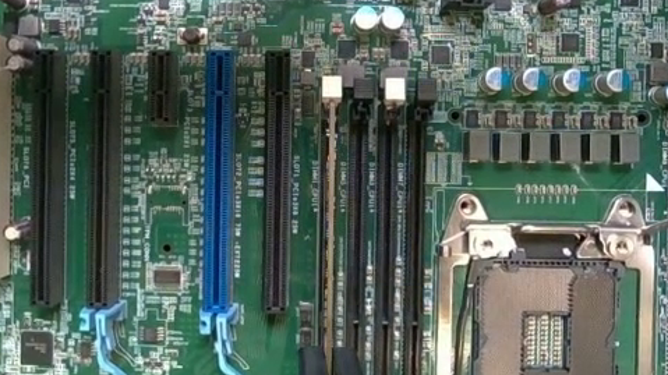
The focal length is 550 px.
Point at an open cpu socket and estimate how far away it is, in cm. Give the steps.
Pixel: (547, 328)
Edges: (436, 327), (654, 329)
Size in the image = √((654 - 436)² + (329 - 327)²) = 218 px
Physical size ≈ 7.8 cm
Depth = focal length · physical size / size in the image = 550 · 7.8 / 218 = 19.7 cm
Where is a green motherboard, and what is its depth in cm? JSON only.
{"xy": [165, 13], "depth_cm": 19.9}
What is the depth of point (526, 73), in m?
0.19
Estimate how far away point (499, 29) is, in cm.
19.6
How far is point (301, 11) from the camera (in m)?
0.20
